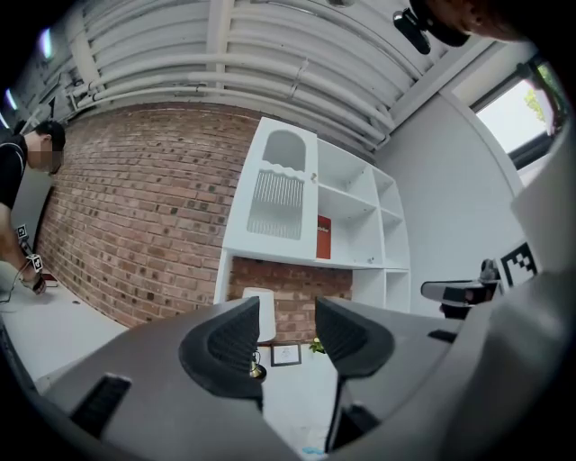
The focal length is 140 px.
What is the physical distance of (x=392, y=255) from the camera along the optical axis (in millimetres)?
770

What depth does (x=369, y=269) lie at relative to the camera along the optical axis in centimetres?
66.0

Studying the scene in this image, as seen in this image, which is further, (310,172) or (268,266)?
(268,266)

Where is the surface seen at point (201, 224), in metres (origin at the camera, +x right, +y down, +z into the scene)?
(-0.464, -0.026, 0.662)

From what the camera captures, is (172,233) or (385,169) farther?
(385,169)

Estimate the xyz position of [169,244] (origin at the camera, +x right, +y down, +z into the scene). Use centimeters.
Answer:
(-61.9, 7.9, 58.4)

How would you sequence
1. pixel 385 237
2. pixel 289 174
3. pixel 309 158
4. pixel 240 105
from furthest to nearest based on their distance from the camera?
pixel 240 105, pixel 385 237, pixel 309 158, pixel 289 174

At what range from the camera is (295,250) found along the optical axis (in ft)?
1.424

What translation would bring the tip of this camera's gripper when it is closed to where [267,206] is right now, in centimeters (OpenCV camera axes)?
(-7.4, -13.1, 34.5)

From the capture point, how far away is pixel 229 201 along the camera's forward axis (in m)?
0.744

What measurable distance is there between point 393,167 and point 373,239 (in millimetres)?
1126

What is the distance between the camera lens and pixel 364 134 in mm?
1162

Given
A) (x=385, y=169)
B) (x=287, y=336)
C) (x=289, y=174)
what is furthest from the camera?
(x=385, y=169)

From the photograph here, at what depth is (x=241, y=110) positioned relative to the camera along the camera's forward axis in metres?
0.986

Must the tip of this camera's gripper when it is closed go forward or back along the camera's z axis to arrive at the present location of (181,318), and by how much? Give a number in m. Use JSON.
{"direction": "back", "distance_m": 0.049}

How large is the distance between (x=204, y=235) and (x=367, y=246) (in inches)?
34.74

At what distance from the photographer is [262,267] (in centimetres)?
70.3

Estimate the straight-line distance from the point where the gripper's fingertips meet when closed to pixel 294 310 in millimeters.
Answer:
707

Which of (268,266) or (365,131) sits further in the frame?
(365,131)

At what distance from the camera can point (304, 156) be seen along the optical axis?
56.9 cm

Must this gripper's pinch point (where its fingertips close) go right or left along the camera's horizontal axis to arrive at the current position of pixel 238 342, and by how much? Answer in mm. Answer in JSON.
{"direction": "left", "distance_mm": 42}

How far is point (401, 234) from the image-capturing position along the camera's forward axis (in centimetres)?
73.8

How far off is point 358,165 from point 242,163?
0.767 m

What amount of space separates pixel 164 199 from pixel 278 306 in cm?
89.3

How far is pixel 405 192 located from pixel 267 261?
138.6 cm

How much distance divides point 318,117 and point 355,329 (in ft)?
4.886

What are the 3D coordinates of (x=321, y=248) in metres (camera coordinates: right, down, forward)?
(0.176, 0.100, 0.679)
